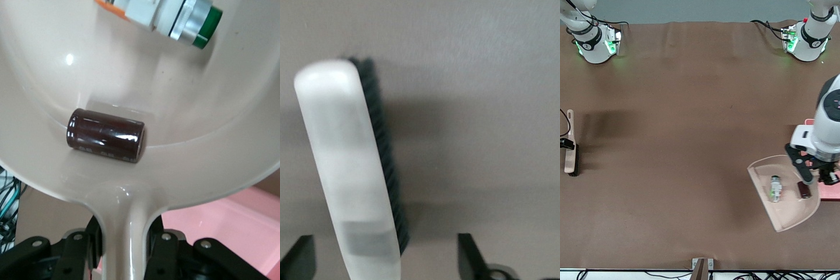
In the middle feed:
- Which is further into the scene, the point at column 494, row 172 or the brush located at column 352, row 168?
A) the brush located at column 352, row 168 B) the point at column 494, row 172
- B) the point at column 494, row 172
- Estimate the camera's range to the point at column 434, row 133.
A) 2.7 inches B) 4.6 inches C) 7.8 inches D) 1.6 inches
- C) 7.8 inches
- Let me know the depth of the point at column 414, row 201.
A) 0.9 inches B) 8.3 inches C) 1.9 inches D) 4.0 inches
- B) 8.3 inches
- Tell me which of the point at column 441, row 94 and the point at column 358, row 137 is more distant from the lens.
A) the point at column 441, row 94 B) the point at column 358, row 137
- A) the point at column 441, row 94
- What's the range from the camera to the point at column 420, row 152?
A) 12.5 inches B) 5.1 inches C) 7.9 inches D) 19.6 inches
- C) 7.9 inches
